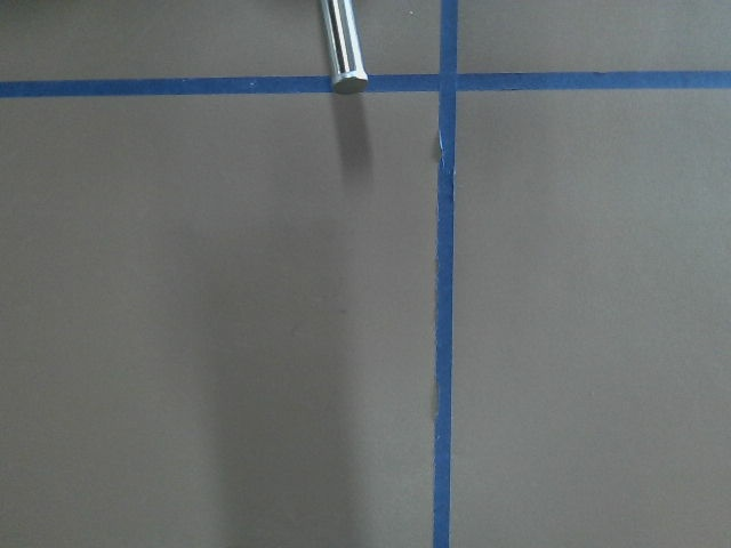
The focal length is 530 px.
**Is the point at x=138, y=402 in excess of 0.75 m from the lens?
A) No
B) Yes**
A) No

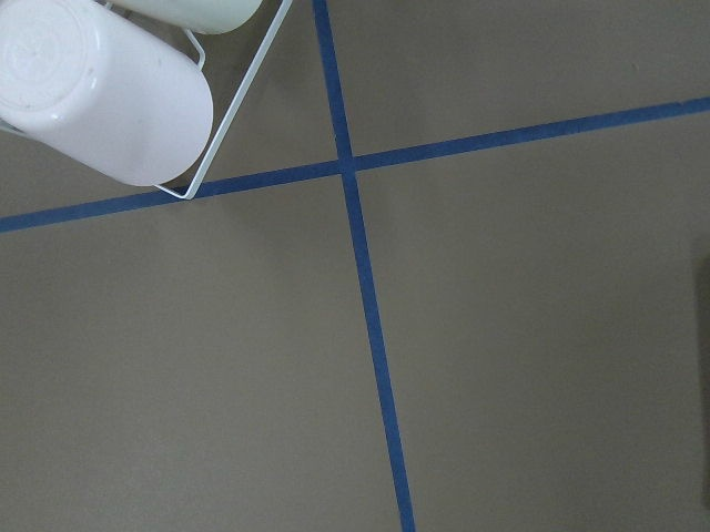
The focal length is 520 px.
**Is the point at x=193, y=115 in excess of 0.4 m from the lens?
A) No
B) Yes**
A) No

